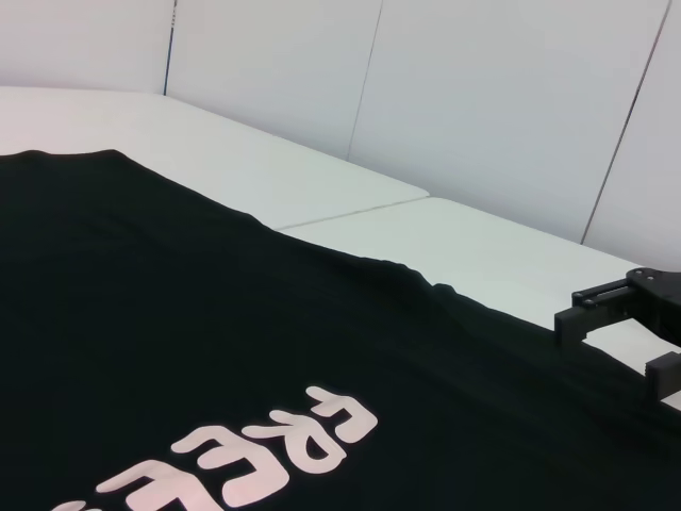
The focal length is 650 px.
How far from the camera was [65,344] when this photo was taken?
35.6 centimetres

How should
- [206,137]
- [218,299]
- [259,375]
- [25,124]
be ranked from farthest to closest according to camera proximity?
[206,137]
[25,124]
[218,299]
[259,375]

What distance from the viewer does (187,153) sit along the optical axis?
0.809 m

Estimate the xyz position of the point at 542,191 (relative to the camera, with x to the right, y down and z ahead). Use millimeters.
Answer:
(277, -91, 864)

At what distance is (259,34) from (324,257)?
0.598 m

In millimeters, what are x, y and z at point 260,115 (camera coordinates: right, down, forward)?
(-119, -235, 1058)

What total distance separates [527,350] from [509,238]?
328mm

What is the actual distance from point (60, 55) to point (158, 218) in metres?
0.575

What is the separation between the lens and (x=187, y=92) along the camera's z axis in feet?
3.664

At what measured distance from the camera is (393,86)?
940 millimetres

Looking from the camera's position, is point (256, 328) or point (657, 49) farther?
point (657, 49)

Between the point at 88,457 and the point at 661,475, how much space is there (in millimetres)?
297

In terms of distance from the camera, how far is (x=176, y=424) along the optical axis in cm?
31.4

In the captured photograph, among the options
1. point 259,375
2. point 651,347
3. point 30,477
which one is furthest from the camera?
point 651,347

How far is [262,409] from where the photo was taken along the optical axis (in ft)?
1.113

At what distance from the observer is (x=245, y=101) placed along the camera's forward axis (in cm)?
106.7

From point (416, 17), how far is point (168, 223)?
1.741 ft

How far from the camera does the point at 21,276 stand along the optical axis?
41.3 cm

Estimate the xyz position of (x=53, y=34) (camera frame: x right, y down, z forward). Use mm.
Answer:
(-414, -334, 970)

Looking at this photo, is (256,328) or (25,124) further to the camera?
(25,124)

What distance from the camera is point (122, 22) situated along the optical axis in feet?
3.400

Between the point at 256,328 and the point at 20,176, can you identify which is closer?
the point at 256,328

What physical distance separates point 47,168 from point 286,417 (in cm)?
41.0
